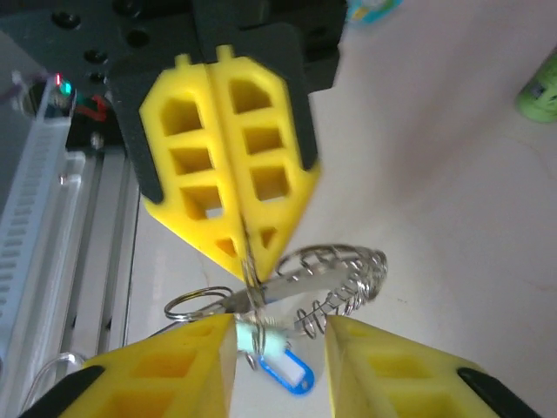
How far must I translate sideways so my jaws align with the blue tag at <291, 377>? (in centimeters)
If something is missing from the image, reply "unknown".
Answer:
Right by 0.9 centimeters.
